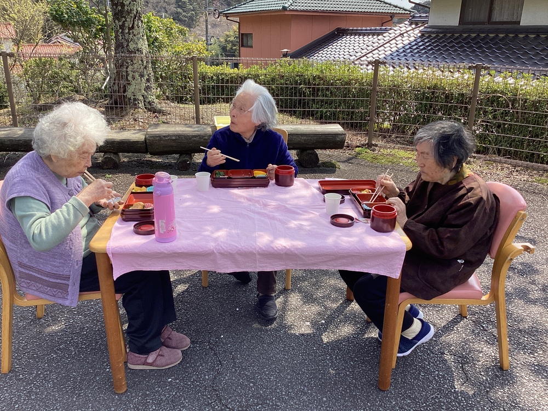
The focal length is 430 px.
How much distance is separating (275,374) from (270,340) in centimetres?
30

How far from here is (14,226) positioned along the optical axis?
2.01 meters

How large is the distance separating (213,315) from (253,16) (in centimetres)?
1952

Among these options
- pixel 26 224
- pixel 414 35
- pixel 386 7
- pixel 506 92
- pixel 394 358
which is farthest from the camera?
pixel 386 7

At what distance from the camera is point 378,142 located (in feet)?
24.6

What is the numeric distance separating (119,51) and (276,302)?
692 cm

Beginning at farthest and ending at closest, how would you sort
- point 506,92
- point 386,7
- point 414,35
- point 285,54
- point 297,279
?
point 386,7 → point 285,54 → point 414,35 → point 506,92 → point 297,279

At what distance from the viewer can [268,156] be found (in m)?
3.15

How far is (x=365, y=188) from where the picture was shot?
8.63ft

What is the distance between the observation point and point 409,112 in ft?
23.8

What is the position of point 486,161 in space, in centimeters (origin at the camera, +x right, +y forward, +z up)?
(323, 654, 66)

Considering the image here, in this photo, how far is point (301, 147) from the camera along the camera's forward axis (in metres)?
6.23

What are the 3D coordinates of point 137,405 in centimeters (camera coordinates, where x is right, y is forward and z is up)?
(-68, 214, -99)

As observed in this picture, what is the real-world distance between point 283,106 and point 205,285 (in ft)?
14.8

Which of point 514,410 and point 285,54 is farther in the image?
point 285,54

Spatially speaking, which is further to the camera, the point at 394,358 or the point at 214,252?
the point at 394,358

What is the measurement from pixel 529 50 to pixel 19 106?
1091cm

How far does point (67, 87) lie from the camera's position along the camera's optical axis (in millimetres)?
6918

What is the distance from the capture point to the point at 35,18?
38.7 ft

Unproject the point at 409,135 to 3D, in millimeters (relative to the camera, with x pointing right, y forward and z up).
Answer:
(2314, 7355, 1192)

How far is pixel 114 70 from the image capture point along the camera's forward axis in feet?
23.4

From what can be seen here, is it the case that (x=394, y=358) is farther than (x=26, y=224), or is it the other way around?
(x=394, y=358)

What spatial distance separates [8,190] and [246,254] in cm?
111
